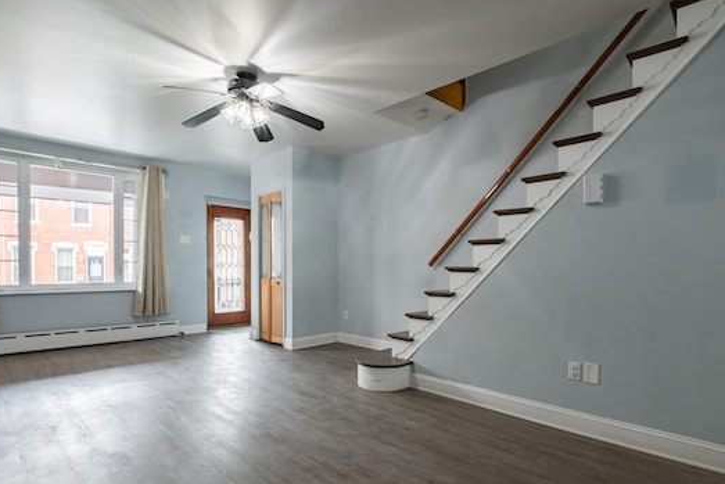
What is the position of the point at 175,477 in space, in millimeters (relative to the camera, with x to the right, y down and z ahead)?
(-1091, 1375, 2208)

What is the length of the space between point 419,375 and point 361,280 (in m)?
2.10

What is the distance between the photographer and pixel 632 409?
2607mm

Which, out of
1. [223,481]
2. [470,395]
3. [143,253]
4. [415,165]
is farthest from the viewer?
[143,253]

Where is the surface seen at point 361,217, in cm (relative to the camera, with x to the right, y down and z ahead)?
(-2, -35, 574)

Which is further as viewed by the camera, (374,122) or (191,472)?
(374,122)

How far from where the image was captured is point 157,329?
20.4ft

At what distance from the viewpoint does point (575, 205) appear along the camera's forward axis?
2.92 metres

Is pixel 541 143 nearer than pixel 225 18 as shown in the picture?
No

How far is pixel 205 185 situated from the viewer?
6.98m

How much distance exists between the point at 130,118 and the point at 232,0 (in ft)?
8.90

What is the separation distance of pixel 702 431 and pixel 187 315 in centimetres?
663

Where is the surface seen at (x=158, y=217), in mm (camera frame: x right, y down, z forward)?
(-3233, -385, 6217)

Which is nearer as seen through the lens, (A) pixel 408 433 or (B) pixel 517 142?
(A) pixel 408 433

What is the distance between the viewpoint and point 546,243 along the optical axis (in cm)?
305

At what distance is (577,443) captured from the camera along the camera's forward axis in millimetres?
2664

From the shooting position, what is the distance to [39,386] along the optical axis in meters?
3.83

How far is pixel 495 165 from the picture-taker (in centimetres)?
428

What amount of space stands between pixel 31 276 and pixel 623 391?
683 cm

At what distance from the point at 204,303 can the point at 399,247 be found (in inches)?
150

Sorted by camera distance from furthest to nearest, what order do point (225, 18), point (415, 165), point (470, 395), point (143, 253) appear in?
point (143, 253), point (415, 165), point (470, 395), point (225, 18)

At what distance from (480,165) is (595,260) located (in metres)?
1.90

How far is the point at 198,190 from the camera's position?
6.88m
